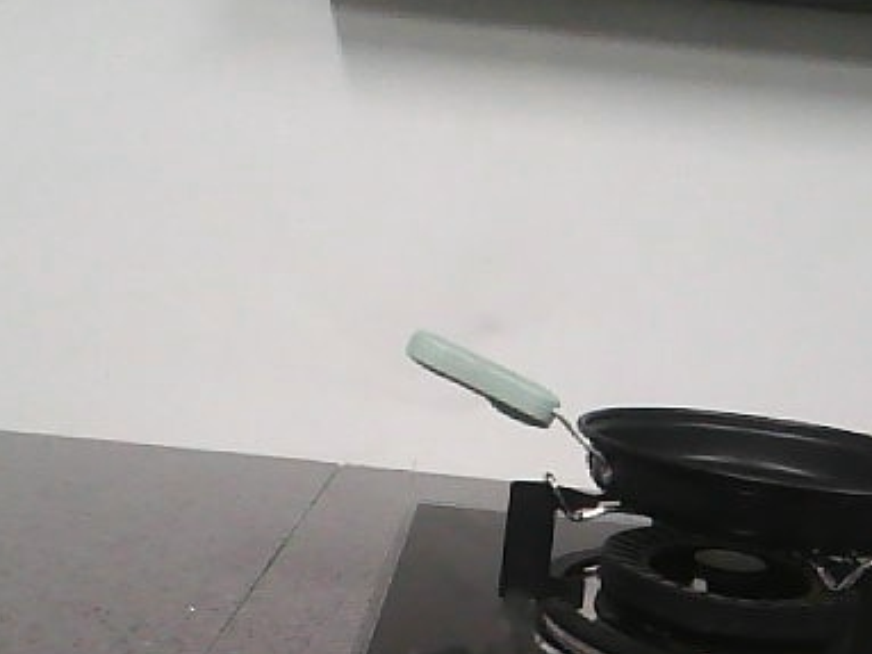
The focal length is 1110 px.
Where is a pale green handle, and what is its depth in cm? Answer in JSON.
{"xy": [520, 397], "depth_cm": 41.2}
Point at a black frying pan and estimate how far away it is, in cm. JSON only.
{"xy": [757, 481], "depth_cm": 39.1}
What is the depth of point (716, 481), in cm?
39.7
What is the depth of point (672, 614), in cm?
43.7
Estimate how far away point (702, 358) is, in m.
0.737
